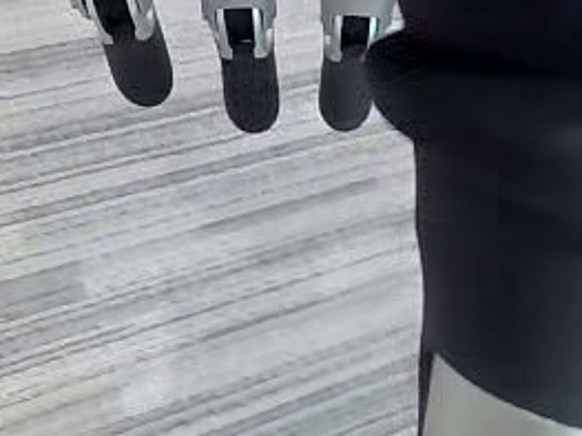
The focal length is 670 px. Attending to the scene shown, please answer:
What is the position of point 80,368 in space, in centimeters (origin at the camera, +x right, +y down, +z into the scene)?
(-16.2, 11.7, 54.8)

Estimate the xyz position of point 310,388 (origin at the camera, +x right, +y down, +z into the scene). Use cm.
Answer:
(1.8, 14.6, 57.6)

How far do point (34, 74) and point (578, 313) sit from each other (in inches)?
22.79

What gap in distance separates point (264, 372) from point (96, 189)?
0.674 feet

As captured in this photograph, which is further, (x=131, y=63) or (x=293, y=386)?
(x=293, y=386)

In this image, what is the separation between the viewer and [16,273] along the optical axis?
551 mm

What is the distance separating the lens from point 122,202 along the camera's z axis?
22.52 inches

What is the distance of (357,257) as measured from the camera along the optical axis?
60.2cm

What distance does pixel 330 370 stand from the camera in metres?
0.581

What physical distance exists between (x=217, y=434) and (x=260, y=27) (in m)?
0.463

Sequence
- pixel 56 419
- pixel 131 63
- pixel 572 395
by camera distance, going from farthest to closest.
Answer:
pixel 56 419, pixel 131 63, pixel 572 395

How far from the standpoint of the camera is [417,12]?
62 mm

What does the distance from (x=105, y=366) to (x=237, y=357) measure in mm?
103

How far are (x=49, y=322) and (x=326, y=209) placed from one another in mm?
241

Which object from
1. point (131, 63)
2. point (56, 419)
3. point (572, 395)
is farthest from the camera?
point (56, 419)

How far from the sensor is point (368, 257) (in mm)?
603

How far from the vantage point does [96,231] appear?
56.5 centimetres

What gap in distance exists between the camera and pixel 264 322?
57.7 cm

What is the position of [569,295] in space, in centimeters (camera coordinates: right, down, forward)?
(2.7, 0.7, 6.1)

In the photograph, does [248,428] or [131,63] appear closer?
[131,63]

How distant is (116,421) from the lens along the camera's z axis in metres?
0.546

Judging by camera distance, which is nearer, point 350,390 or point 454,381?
point 454,381

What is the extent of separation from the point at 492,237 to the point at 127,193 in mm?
534
